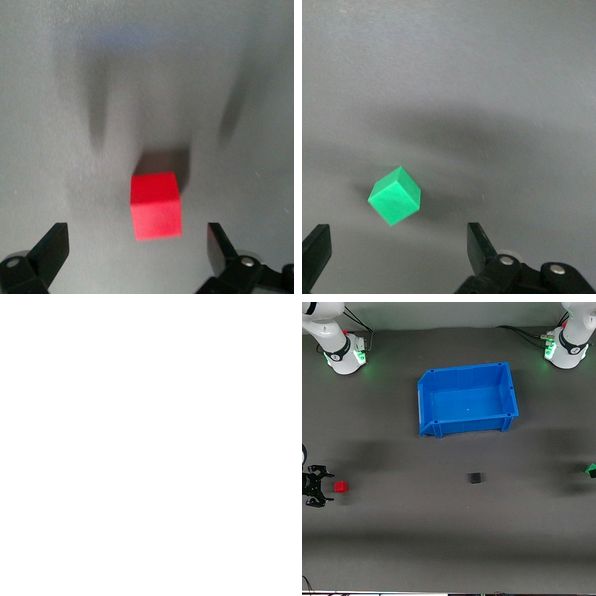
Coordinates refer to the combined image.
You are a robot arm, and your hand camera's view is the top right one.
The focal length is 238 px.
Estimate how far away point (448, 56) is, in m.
0.20
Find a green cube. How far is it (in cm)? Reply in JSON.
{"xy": [394, 196], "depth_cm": 21.4}
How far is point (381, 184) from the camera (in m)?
0.23
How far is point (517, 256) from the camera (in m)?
0.26
